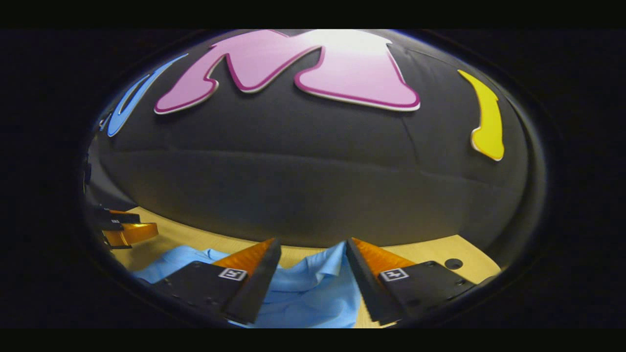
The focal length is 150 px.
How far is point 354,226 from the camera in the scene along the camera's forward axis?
0.839 ft

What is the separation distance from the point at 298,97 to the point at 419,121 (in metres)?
0.171

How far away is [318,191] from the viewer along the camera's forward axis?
0.711 ft

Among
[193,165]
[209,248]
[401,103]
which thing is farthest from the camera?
[209,248]

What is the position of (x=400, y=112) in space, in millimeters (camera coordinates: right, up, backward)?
(116, 113, -142)

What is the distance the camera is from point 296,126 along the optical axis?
0.163 meters

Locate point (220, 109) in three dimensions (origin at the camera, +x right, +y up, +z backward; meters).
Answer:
(-0.128, 0.122, -0.141)

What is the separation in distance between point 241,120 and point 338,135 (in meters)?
0.128

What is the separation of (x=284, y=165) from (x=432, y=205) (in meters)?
0.304

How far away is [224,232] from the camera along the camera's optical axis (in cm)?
29.2

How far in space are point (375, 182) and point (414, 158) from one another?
79 millimetres

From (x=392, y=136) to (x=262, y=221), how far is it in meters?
0.265

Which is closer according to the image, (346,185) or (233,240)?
(346,185)

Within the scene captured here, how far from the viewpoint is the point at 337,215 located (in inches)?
9.53

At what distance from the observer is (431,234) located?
11.87 inches

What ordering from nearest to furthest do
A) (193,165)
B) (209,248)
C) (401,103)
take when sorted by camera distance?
(401,103) < (193,165) < (209,248)

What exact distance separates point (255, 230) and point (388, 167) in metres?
0.274

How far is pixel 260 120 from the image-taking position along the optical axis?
6.16 inches

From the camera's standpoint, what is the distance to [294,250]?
1.035ft

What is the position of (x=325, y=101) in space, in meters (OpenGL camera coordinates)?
(0.015, 0.114, -0.143)

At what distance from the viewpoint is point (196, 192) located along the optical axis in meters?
0.226

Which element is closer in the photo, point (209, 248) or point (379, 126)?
point (379, 126)

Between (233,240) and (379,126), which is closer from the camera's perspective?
(379,126)
